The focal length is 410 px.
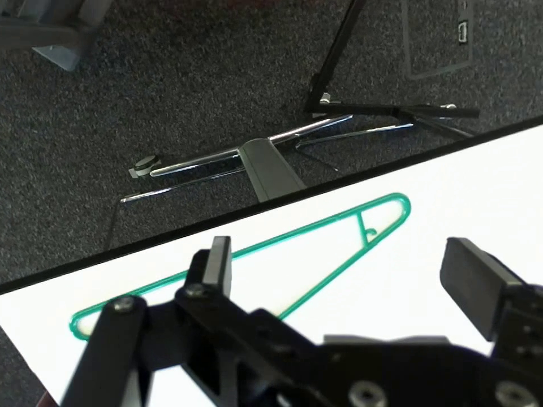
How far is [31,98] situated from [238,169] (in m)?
0.568

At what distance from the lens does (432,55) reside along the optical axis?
1.250 m

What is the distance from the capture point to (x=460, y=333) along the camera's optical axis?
549mm

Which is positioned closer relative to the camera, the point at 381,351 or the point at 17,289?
the point at 381,351

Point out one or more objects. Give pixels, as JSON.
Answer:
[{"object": "hanger", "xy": [297, 234]}]

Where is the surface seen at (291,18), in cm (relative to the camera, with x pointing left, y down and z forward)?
(-5.1, -47.5, 107.0)

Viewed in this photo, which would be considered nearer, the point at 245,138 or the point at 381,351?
the point at 381,351

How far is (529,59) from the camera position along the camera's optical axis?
1.319 meters

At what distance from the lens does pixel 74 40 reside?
848 mm

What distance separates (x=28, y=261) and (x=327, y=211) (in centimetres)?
112.2

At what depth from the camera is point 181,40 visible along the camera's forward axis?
103.8 centimetres

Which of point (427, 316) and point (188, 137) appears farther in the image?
point (188, 137)

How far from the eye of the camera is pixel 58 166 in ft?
3.678

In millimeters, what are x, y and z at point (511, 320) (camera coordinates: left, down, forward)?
(-60, 29, 104)

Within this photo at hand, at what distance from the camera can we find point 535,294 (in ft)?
0.403

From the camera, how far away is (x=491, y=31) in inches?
49.51

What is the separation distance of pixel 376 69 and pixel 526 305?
3.986ft

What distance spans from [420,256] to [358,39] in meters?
0.875
